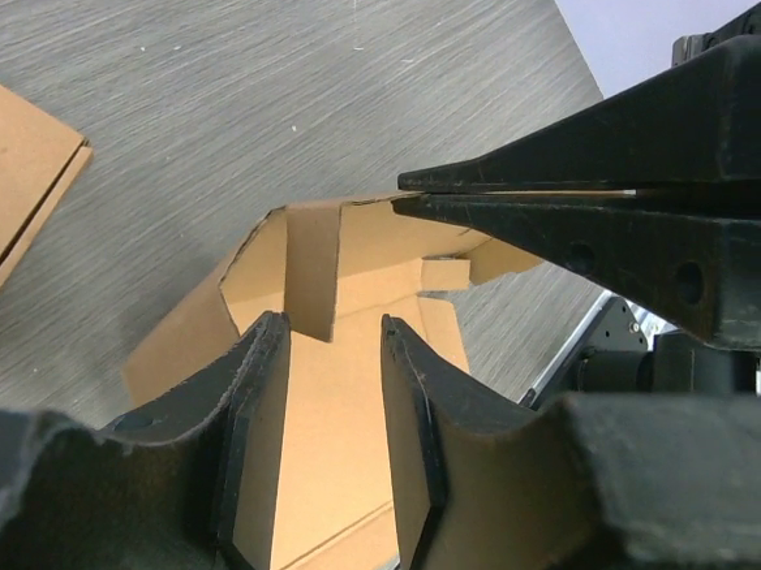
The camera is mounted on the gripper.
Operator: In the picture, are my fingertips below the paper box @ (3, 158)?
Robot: yes
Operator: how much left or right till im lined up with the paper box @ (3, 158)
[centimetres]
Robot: left: 15.9 cm
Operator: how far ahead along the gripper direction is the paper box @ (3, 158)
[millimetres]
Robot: 114 mm
